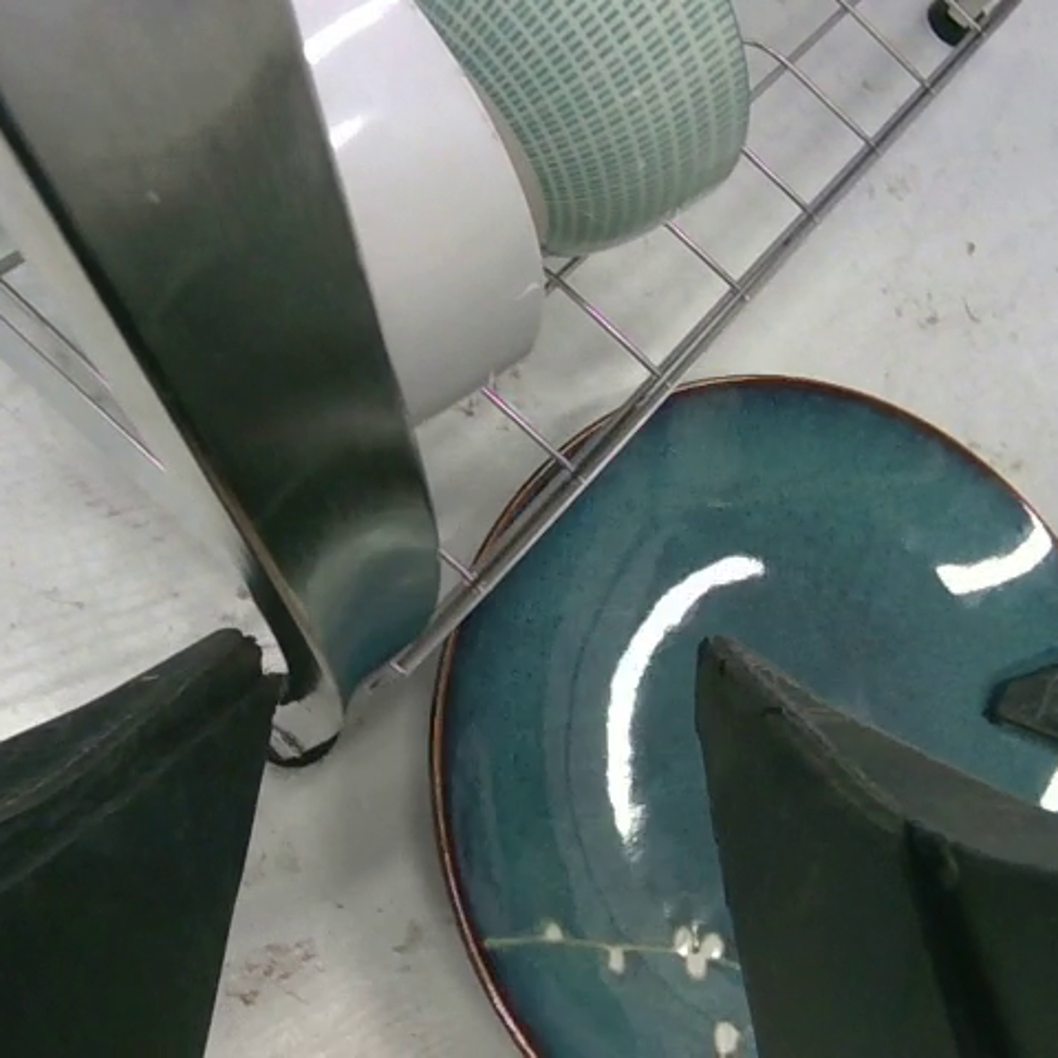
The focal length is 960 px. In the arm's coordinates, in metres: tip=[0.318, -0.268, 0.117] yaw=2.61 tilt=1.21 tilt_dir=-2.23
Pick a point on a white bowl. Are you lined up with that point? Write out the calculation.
White bowl: at (446, 221)
Where the gripper would land if lowered vertically: (359, 722)
Error right in the picture ≈ -0.013 m (measured in the arm's xy plane; from this camera angle, the point appears right of the landing spot)
Error up in the picture ≈ 0.057 m
Picture right, in the arm's axes = (cos(yaw), sin(yaw)) = (cos(2.61), sin(2.61)) = (-0.862, 0.507)
Picture up, in the arm's axes = (-sin(yaw), cos(yaw)) = (-0.507, -0.862)
Move = error right × picture right + error up × picture up = -0.013 × (-0.862, 0.507) + 0.057 × (-0.507, -0.862) = (-0.018, -0.056) m
New position = tip + move = (0.318, -0.268) + (-0.018, -0.056) = (0.300, -0.324) m
Length of the move = √((-0.018)² + (-0.056)²) = 0.059 m
Lined up (within 0.02 m)? 0.059 ≥ 0.02, so no
